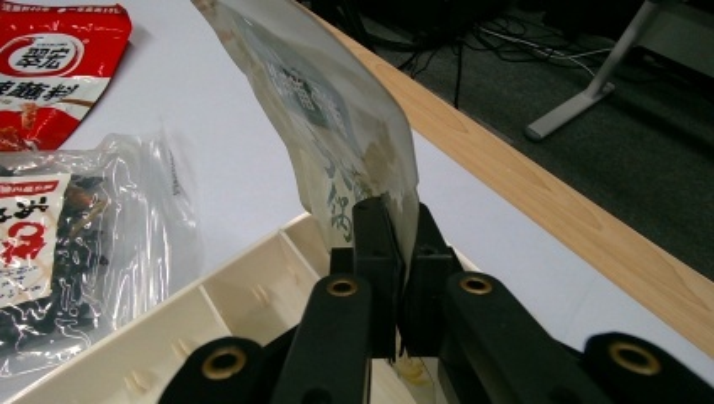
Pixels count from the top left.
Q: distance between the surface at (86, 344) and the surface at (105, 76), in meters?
0.261 meters
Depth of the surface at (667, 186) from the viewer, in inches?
47.6 inches
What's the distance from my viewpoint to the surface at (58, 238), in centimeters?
22.9 centimeters
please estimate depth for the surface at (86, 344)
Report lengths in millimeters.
208 millimeters
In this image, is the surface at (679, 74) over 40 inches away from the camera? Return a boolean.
true
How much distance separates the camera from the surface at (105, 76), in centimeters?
34.9 centimeters
